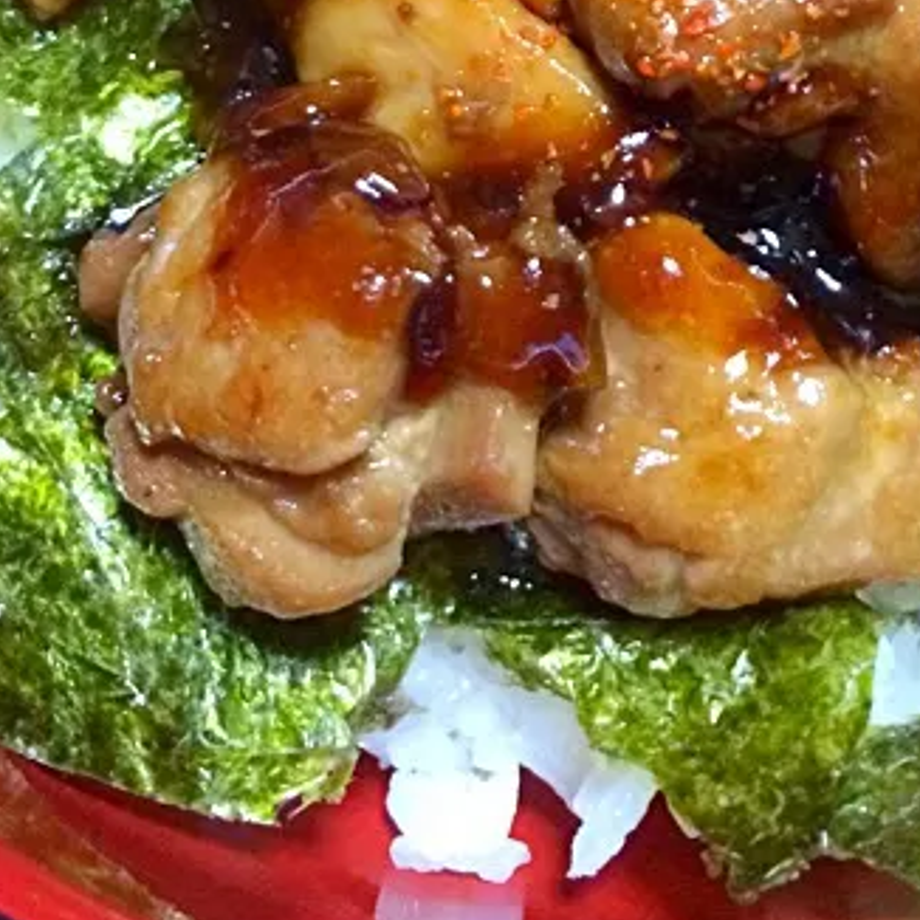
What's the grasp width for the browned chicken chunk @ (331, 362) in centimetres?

3.2

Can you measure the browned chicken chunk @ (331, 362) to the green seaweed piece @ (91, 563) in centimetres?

2.9

